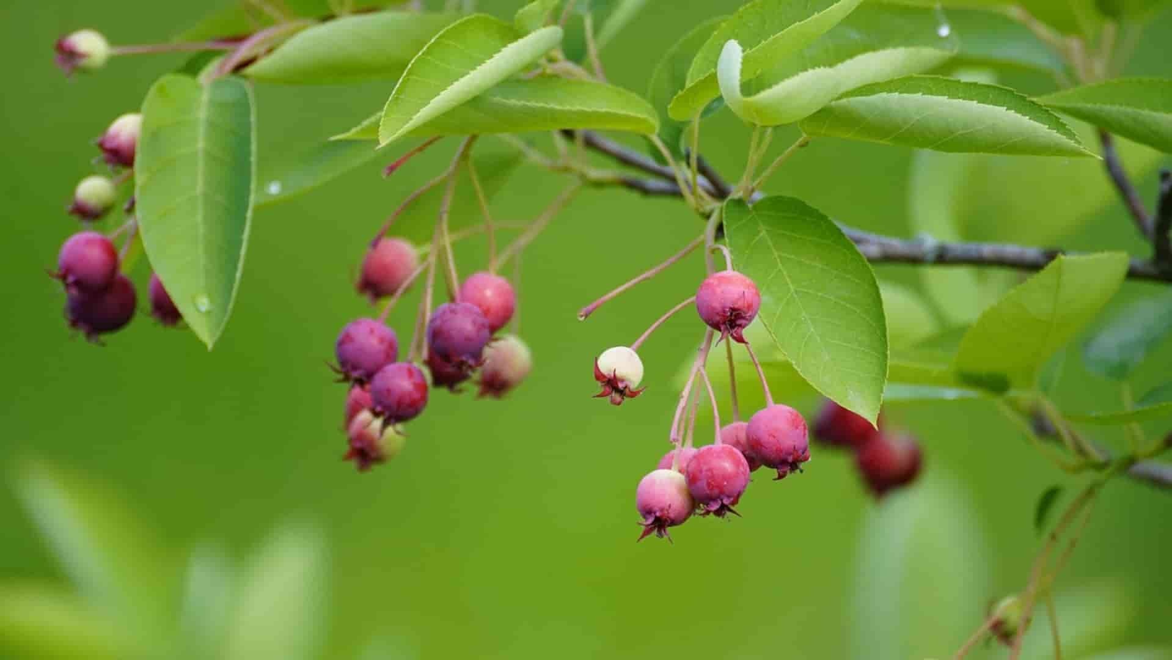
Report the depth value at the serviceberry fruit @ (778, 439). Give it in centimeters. 29.1 cm
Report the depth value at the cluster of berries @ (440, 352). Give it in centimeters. 32.0 cm
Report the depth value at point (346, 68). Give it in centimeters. 31.9 cm
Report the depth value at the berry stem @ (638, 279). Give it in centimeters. 28.6 cm
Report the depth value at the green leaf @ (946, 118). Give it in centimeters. 27.0 cm
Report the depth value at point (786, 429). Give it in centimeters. 29.0 cm
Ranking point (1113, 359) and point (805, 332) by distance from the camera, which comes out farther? point (1113, 359)
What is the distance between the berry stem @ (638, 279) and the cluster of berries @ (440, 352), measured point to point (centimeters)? 4.7 cm
